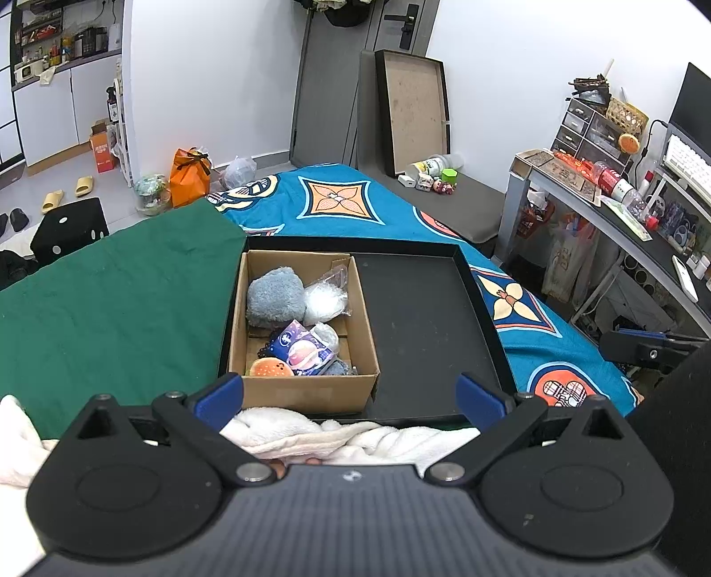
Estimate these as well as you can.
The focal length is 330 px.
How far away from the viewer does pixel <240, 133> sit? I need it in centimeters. 149.9 centimeters.
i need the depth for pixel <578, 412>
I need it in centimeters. Approximately 7.4 centimeters.
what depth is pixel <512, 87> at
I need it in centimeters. About 81.9 centimeters.
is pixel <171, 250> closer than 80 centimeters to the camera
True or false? true
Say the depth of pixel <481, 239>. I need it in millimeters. 777 millimeters, roughly.
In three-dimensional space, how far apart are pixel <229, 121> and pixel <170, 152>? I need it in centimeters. Best guess: 33.1 centimeters.
